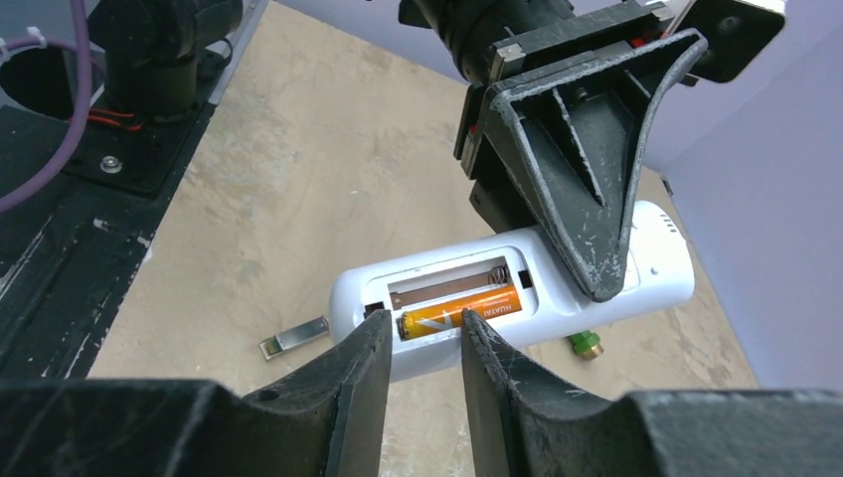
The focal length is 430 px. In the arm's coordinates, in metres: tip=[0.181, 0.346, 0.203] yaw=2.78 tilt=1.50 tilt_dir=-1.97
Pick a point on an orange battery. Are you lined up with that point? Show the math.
Orange battery: pixel (422, 322)
Where the gripper would land if it went straight down: (423, 320)
Gap right in the image ≈ 0.000 m
Gap up in the image ≈ -0.001 m
Image right, in the arm's axes = (cos(yaw), sin(yaw)) = (cos(2.78), sin(2.78)) = (-0.935, 0.354)
Image up, in the arm's axes = (-sin(yaw), cos(yaw)) = (-0.354, -0.935)
Move = gap right · image right + gap up · image up = 0.000 · (-0.935, 0.354) + (-0.001) · (-0.354, -0.935) = (0.000, 0.001) m
New position = tip + move = (0.181, 0.346) + (0.000, 0.001) = (0.181, 0.347) m
Distance to move = √(0.000² + 0.001²) = 0.001 m
Lined up (within 0.02 m)? 0.001 < 0.02, so yes
